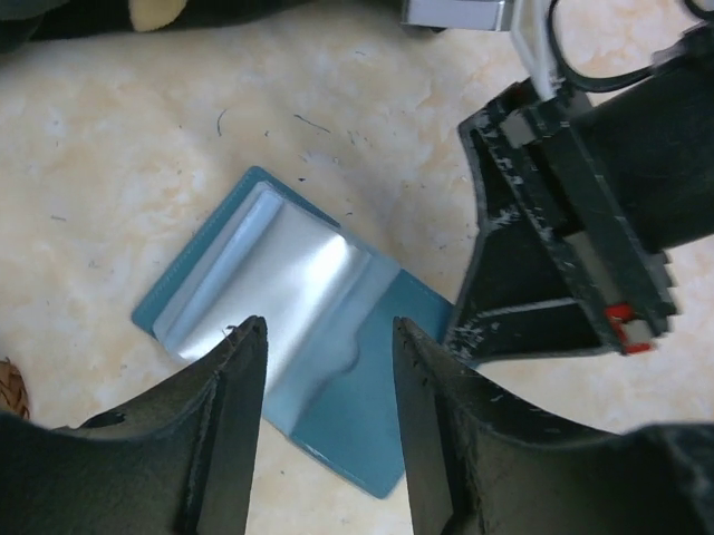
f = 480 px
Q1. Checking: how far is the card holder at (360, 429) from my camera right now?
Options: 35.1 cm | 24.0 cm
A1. 24.0 cm

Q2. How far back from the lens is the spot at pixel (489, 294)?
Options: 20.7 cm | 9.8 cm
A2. 20.7 cm

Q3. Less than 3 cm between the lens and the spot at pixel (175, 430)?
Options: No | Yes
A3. No

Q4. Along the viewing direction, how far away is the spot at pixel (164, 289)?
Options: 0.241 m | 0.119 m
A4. 0.241 m

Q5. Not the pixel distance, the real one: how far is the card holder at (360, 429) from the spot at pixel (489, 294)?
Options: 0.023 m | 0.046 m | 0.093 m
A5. 0.093 m

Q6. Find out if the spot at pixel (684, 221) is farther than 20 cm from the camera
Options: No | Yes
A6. No

